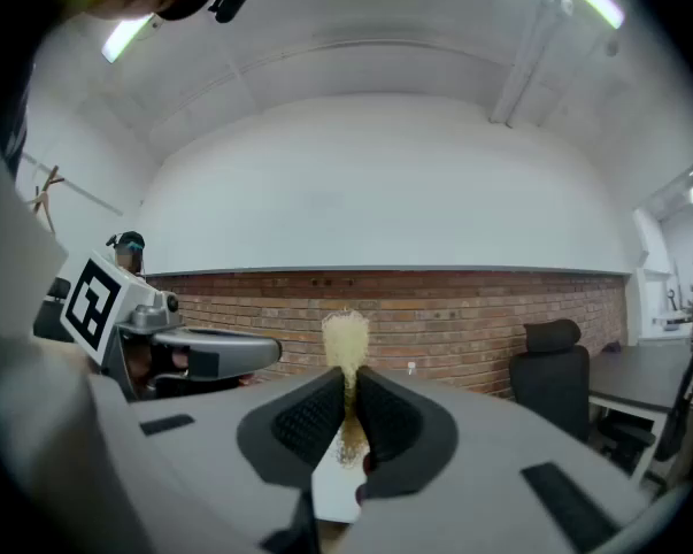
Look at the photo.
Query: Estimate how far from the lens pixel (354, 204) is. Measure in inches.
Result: ~33.9 in.
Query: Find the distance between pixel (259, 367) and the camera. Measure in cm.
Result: ~12.5 cm.
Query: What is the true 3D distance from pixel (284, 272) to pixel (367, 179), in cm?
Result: ~70.6 cm.
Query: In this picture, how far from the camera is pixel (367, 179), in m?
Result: ~0.888 m.
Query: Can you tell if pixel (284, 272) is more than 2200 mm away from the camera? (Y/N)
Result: N.
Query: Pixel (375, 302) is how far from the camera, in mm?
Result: ~876 mm.
